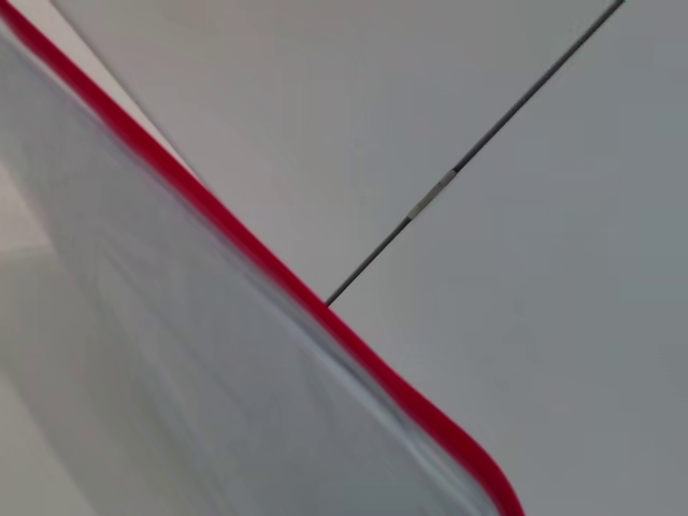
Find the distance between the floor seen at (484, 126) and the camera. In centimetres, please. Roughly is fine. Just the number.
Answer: 38
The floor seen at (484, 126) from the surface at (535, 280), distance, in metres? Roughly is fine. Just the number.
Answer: 0.10
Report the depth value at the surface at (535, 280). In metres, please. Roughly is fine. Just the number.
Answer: 0.39
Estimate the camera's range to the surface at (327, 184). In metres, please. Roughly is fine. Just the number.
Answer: 0.45
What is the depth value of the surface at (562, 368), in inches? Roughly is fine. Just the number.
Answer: 16
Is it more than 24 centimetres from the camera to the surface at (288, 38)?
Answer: Yes
